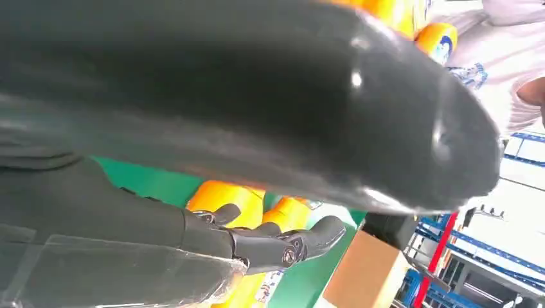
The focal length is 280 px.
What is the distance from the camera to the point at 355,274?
28.45 inches

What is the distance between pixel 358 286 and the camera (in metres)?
0.708

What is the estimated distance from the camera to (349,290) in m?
0.711

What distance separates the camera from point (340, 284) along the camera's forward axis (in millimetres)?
726

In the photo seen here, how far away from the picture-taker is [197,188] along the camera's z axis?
0.289 meters

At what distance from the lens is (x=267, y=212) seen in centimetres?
39.0

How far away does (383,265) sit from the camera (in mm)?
711

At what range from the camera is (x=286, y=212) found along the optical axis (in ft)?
1.255
